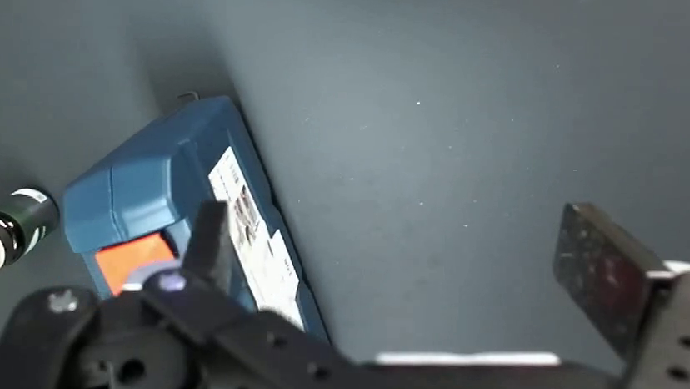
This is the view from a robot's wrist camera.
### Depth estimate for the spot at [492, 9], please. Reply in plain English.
The camera is 0.637 m from the spot at [492, 9].

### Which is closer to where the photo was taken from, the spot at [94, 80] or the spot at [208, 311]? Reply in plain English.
It's the spot at [208, 311].

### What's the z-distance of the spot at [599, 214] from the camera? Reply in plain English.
Approximately 0.156 m.

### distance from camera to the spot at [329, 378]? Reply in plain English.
It's about 0.086 m away.

